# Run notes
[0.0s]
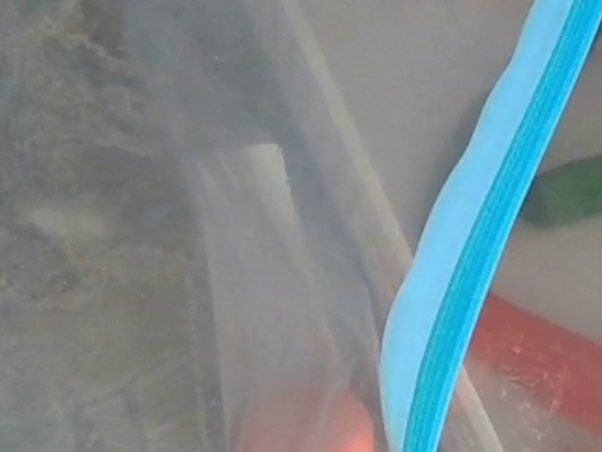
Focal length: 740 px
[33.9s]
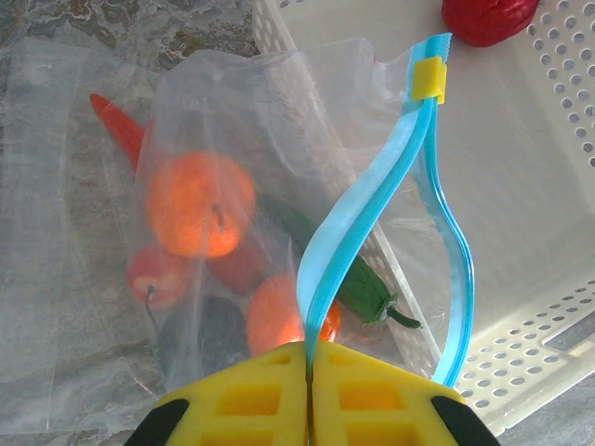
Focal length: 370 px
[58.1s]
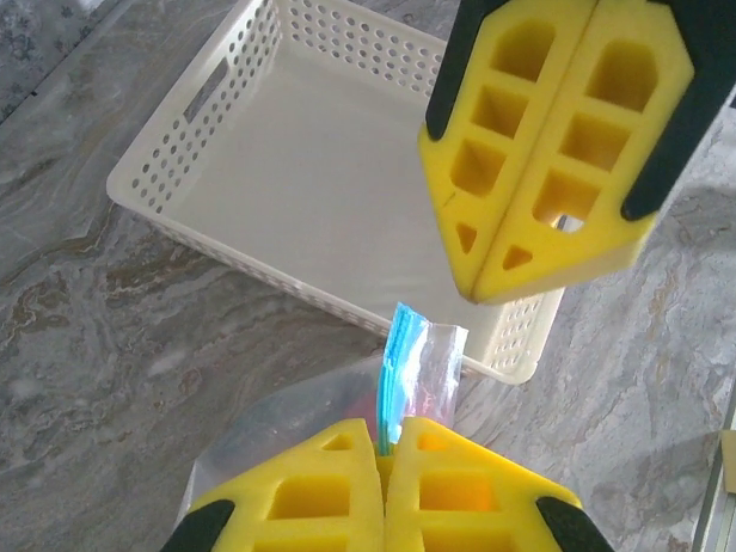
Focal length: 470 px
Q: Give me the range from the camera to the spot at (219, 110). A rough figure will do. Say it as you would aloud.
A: forty-three centimetres
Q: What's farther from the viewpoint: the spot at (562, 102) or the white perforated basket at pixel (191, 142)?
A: the white perforated basket at pixel (191, 142)
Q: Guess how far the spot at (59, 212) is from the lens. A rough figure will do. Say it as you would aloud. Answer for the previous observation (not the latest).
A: twenty-six centimetres
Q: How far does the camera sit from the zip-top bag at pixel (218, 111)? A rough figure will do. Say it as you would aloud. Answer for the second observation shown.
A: twenty-eight centimetres
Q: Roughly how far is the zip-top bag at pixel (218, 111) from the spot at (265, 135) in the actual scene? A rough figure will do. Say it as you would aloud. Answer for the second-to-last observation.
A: four centimetres
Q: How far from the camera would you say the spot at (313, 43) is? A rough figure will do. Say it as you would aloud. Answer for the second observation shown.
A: thirty centimetres
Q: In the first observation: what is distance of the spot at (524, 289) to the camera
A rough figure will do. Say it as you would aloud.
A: thirty-two centimetres
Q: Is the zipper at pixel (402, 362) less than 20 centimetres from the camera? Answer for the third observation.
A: yes
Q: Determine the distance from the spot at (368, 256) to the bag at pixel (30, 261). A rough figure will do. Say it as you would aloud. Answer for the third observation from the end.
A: thirteen centimetres
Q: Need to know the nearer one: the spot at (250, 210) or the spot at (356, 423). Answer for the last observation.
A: the spot at (356, 423)
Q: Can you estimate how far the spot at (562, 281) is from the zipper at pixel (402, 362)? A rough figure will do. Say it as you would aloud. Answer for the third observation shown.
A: four centimetres
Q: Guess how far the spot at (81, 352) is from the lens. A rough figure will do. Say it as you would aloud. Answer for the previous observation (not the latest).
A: twenty-five centimetres
